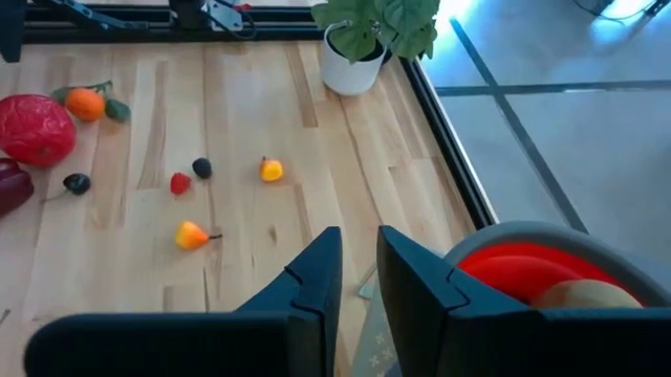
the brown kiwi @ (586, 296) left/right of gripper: right
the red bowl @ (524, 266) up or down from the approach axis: down
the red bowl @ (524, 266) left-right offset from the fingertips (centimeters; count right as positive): 12.8
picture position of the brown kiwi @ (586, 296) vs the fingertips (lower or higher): lower
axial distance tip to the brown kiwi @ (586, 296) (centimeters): 7.1
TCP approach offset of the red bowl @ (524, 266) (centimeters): 11.5
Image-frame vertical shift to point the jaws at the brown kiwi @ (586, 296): down
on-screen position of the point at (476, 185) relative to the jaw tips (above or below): above
